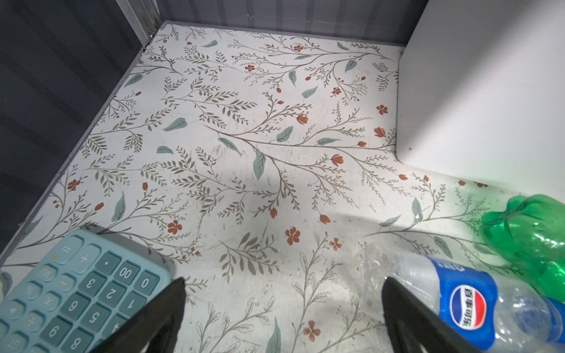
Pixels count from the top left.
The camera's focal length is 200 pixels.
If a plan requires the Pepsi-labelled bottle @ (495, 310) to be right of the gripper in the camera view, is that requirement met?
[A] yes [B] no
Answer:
A
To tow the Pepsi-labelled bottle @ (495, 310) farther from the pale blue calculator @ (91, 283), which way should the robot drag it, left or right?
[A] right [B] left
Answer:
A
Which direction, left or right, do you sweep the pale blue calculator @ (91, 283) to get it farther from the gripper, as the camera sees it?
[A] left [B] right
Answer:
A
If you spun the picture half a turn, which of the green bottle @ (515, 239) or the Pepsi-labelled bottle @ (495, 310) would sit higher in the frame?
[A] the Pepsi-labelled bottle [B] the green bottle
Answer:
A
